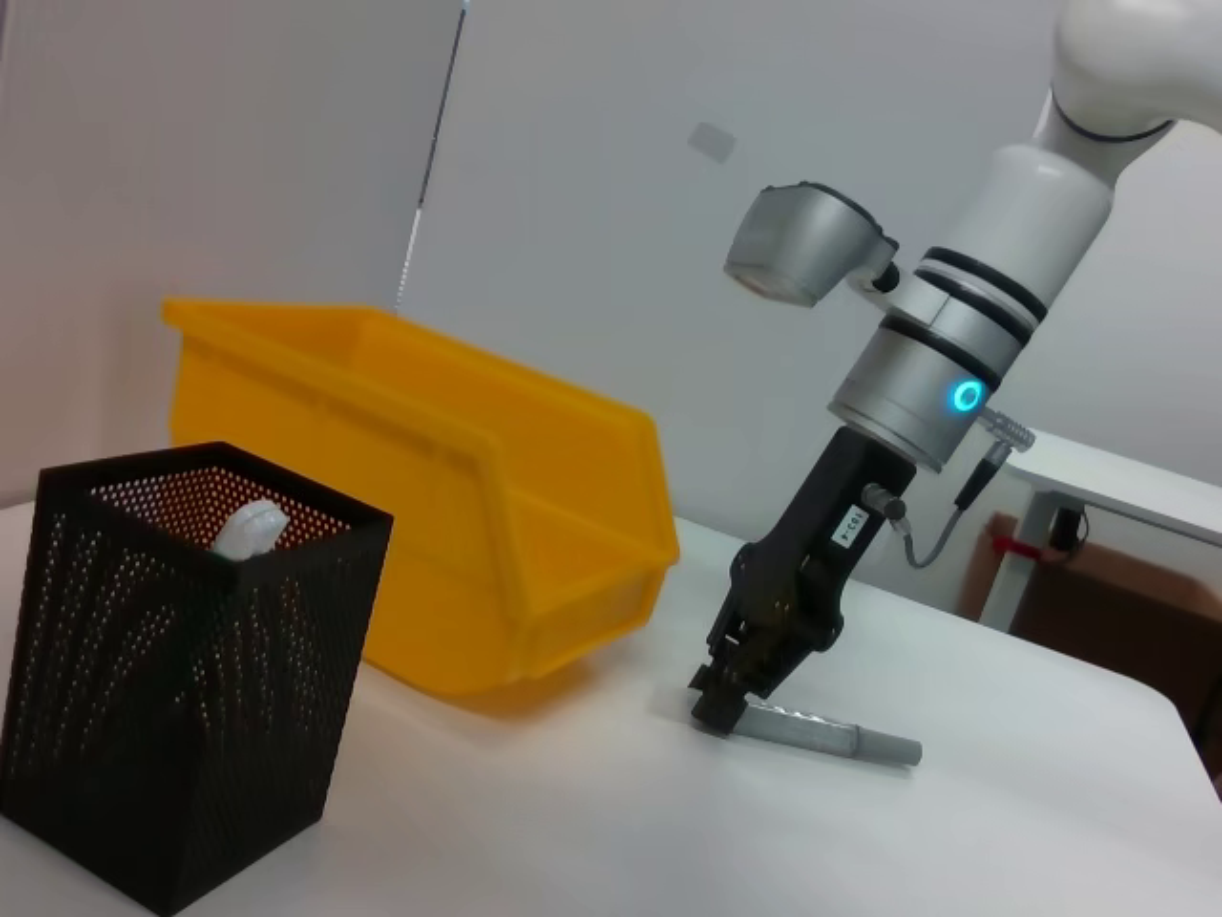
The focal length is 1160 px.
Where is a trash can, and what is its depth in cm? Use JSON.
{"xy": [442, 497], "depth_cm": 46.6}
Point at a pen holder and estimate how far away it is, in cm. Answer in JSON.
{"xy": [180, 726], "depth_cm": 31.5}
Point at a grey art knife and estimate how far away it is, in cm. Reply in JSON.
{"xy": [842, 736], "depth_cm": 54.5}
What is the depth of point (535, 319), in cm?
88.2
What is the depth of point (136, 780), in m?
0.325
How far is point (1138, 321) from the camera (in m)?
2.499
